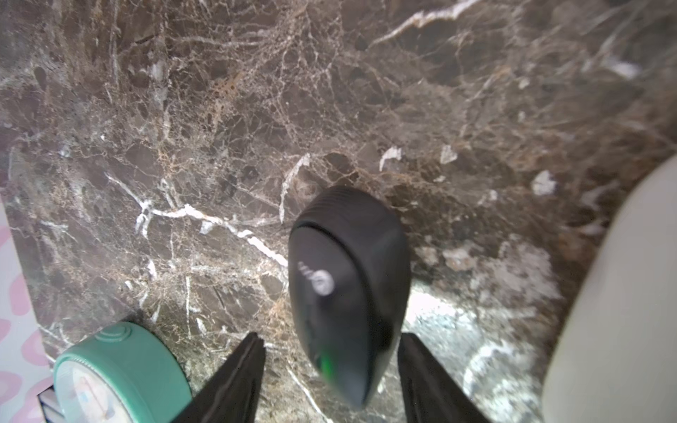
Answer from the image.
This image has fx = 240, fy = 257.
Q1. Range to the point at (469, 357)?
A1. approx. 4.7 inches

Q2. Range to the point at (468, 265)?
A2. approx. 4.3 inches

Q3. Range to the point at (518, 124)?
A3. approx. 3.7 inches

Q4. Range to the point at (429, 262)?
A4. approx. 4.6 inches

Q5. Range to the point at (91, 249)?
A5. approx. 8.5 inches

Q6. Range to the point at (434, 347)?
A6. approx. 4.9 inches

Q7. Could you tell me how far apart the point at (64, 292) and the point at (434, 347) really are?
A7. approx. 14.1 inches

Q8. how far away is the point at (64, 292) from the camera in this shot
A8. approx. 9.8 inches

